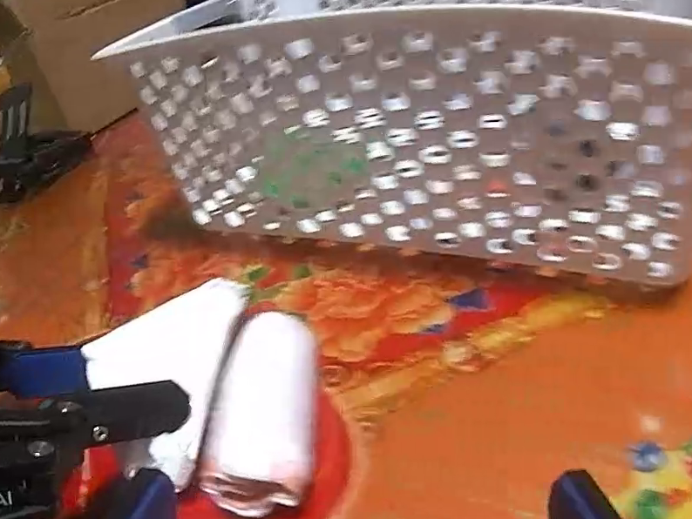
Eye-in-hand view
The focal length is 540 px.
To slide the basket seen at <540, 113> toward the centre of the photo, which side of it should you push on, left or right?
A) right
B) left
Answer: A
Would the basket seen at <540, 113> fit inside a box that only just holds the white towel seen at <260, 451>?
A) yes
B) no
Answer: B
If someone accidentally deleted half the image and the part of the basket seen at <540, 113> survived, which half went, left or right?
A) right
B) left
Answer: B
If an opening were sized for the white towel seen at <260, 451> but the basket seen at <540, 113> needed to pass through, would it be too wide or too narrow?
A) too wide
B) too narrow
Answer: B
